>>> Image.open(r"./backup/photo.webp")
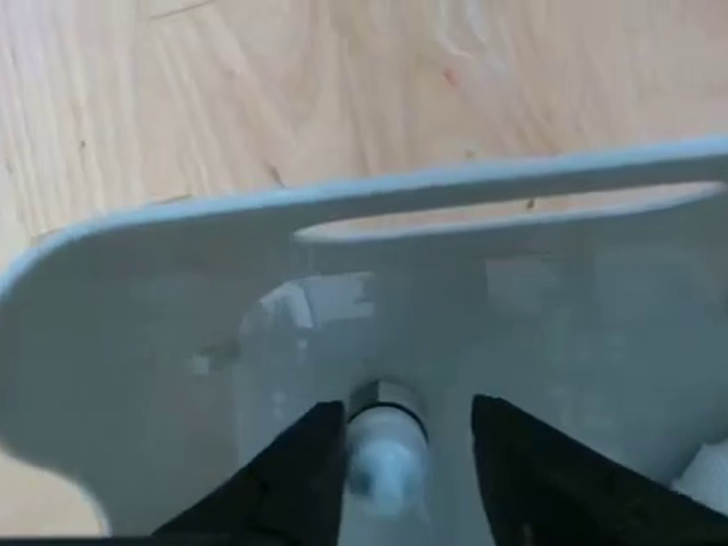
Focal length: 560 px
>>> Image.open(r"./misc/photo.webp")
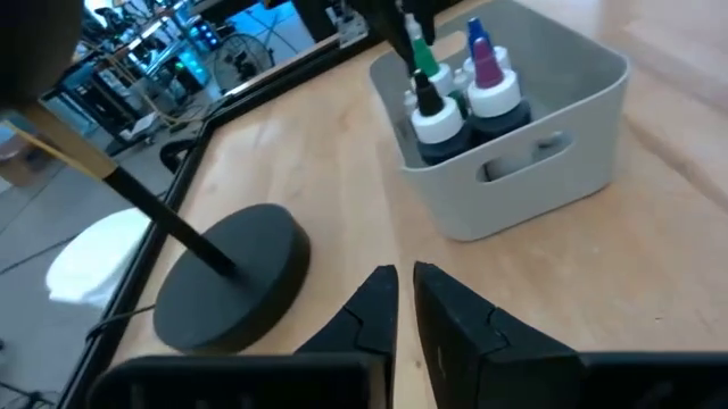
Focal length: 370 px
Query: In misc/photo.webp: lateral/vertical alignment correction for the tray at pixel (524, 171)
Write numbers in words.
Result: three inches to the right / zero inches up
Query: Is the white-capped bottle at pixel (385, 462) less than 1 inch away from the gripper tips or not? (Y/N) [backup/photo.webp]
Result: Y
